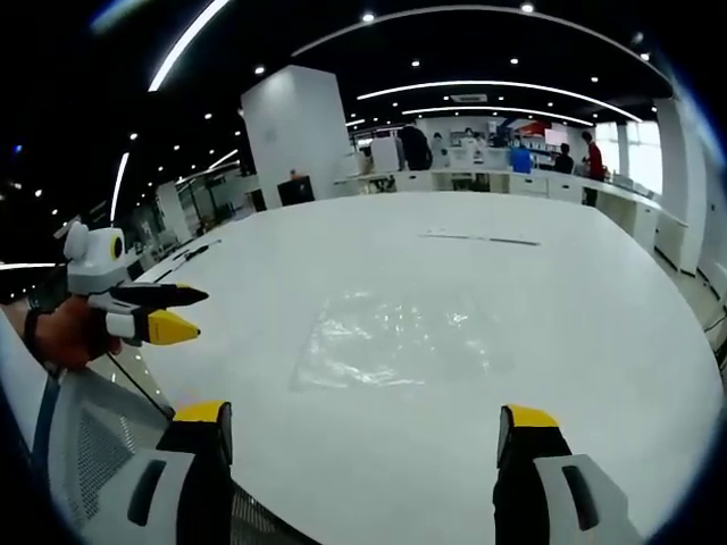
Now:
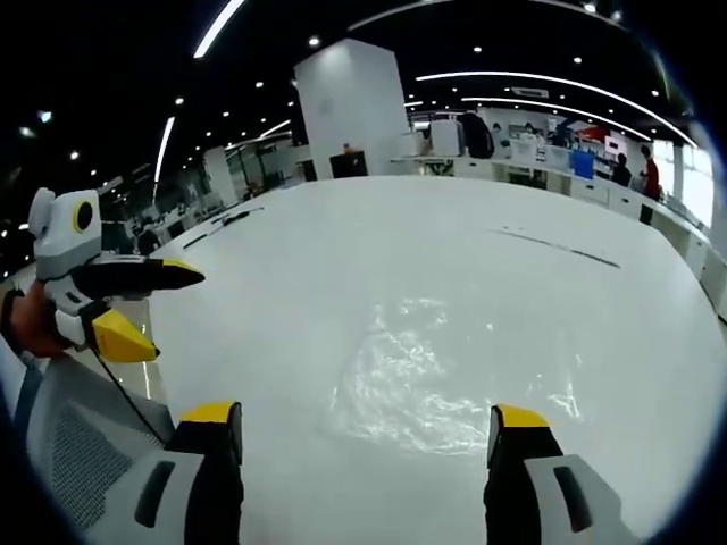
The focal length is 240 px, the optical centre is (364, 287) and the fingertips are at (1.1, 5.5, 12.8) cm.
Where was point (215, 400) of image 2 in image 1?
[204, 400]
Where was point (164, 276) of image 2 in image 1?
[177, 297]
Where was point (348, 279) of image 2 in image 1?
[303, 289]
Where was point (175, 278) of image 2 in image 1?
[186, 298]
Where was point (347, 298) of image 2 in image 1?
[305, 303]
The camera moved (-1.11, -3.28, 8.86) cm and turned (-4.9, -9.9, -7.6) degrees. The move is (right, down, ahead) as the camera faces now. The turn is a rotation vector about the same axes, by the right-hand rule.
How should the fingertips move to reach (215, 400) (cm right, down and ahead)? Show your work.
Match in image 1: (204, 400)
Lens distortion: too large to triangulate
Depth by eye ≈ 19.3 cm
Right of the camera ≈ -15.5 cm
Down from the camera ≈ 11.7 cm
From the fingertips = (right, down, depth) - fingertips = (-15.5, 11.7, 19.3) - (1.1, 5.5, 12.8) = (-16.6, 6.2, 6.5) cm
Would closing now pinch that exact spot? no
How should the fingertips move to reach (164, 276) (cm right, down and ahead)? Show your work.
Match in image 1: (177, 297)
Lens distortion: too large to triangulate
Depth by eye ≈ 16.9 cm
Right of the camera ≈ -19.1 cm
Down from the camera ≈ -1.0 cm
From the fingertips = (right, down, depth) - fingertips = (-19.1, -1.0, 16.9) - (1.1, 5.5, 12.8) = (-20.2, -6.5, 4.1) cm
Would closing now pinch that exact spot? no
